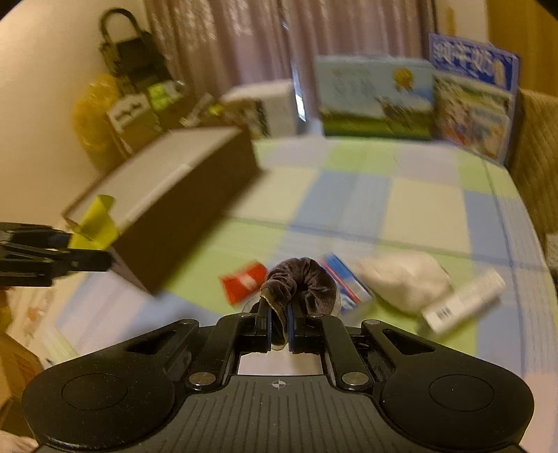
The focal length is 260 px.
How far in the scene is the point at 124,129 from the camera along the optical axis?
3.687 ft

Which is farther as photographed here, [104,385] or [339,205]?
[339,205]

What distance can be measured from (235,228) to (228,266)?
0.084 metres

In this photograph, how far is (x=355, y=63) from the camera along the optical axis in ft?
1.505

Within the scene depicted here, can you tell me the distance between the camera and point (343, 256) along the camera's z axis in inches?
14.10

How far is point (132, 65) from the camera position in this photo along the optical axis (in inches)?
53.09

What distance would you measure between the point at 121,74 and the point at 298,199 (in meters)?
1.754

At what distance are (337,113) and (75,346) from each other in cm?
72.3

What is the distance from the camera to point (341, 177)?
1.605 ft

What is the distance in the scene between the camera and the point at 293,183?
505 millimetres

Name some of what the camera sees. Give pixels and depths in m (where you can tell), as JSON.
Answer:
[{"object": "checked tablecloth", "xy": [411, 205], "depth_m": 0.402}, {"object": "long white carton", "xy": [464, 300], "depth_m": 0.228}, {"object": "clear case", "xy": [337, 305]}, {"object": "red sachet", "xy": [244, 283], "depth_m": 0.328}, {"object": "dark velvet scrunchie", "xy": [302, 282], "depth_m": 0.138}]

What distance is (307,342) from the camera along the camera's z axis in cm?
8.8

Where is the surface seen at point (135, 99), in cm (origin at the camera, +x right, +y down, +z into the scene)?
(-89.7, -88.6, 129.3)

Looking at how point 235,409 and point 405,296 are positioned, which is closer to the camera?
point 235,409

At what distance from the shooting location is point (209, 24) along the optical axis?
4.091ft

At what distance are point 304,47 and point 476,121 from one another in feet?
3.945

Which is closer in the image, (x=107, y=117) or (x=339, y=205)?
(x=339, y=205)

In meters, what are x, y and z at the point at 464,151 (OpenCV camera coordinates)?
(0.457, -0.215, 0.494)
